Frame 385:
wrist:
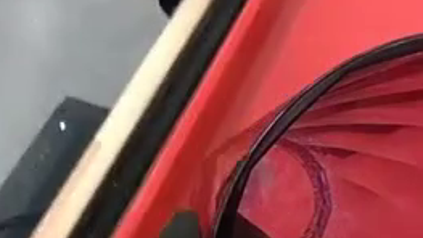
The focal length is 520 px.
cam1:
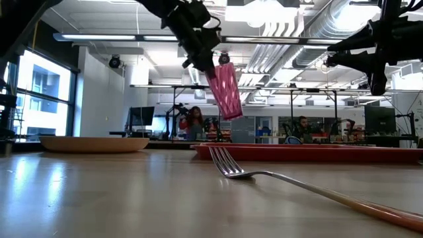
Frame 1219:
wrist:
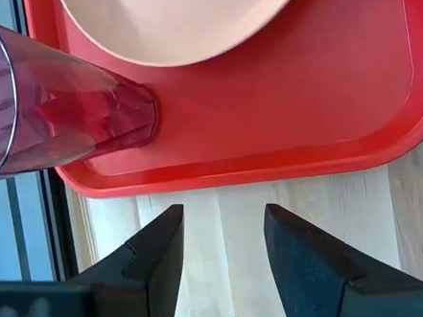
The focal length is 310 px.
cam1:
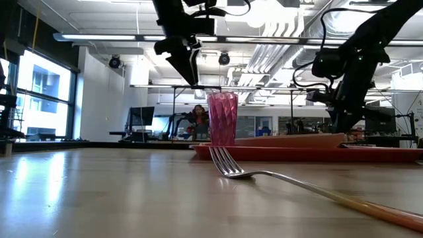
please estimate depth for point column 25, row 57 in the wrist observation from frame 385 1.34 metres
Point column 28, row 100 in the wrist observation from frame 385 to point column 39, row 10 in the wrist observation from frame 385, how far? 0.28 metres
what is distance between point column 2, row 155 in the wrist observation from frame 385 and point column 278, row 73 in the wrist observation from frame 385 1.00 metres
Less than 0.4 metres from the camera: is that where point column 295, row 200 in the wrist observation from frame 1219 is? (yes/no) yes
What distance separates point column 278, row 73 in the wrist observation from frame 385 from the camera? 0.39 metres
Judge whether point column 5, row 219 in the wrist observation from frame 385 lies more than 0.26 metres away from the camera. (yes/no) yes
